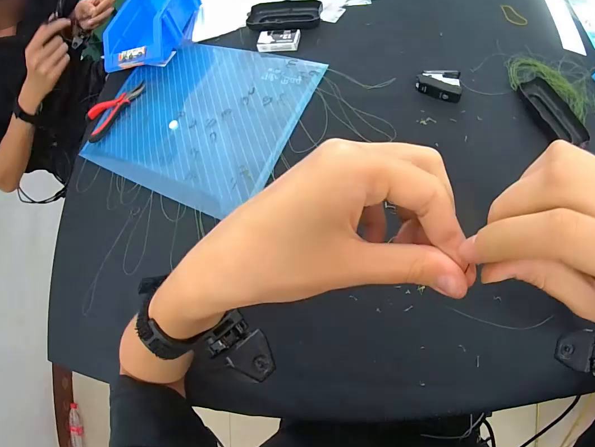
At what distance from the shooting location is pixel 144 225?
385 mm

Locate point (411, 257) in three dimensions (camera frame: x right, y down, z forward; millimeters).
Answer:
(45, 14, 130)

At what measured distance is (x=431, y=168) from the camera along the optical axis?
0.141m

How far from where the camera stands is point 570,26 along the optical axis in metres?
0.372

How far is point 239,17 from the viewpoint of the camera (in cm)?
46.4

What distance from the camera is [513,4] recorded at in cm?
40.3

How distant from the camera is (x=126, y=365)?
9.91 inches

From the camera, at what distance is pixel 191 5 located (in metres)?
0.468

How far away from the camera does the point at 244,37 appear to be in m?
0.450

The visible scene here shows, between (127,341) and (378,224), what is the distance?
228 mm

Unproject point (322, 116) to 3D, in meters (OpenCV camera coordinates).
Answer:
(0.026, -0.124, 0.386)

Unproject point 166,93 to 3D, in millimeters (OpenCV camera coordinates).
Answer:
(-198, -183, 448)

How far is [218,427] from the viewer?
93.5 cm

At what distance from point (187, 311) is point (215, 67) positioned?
398mm
